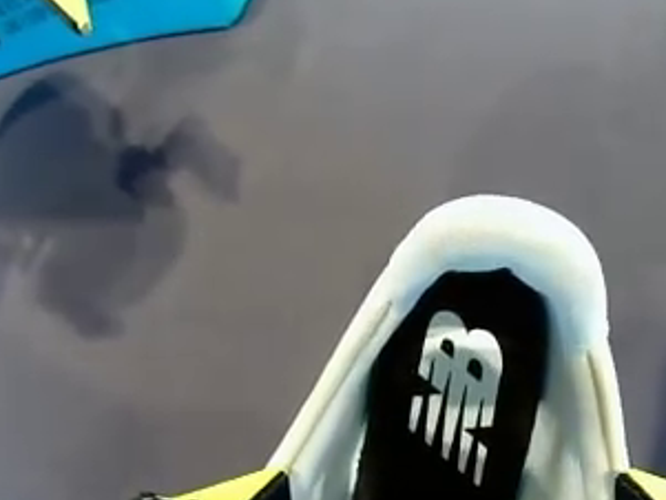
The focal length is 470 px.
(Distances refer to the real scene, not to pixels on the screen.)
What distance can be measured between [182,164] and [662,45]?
1.028 ft

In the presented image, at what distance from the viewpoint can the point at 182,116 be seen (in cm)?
27.0

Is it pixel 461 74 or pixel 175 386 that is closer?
pixel 175 386

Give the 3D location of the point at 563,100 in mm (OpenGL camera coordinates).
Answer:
(123, 88, -228)

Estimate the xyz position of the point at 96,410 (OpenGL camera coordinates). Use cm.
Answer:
(-13.1, -7.7, -21.5)

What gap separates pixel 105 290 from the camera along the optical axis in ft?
0.779

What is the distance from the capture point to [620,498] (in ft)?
0.253

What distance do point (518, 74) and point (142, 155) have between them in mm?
224

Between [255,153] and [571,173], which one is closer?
[571,173]

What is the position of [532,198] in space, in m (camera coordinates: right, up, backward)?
(0.095, 0.027, -0.210)

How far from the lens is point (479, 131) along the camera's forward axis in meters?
0.229

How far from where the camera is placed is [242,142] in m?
0.252

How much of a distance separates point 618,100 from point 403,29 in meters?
0.136

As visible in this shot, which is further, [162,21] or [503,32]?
[162,21]

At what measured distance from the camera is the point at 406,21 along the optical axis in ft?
0.879

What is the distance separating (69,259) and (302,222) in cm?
14.9

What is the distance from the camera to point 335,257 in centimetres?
21.7

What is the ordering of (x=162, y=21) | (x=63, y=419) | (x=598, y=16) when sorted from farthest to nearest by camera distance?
(x=162, y=21) → (x=598, y=16) → (x=63, y=419)

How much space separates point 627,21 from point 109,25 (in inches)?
14.50

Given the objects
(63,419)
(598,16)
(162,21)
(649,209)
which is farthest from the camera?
(162,21)

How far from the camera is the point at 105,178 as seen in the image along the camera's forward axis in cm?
26.6

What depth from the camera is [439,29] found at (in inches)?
10.27

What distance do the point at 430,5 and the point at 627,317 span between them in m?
0.225
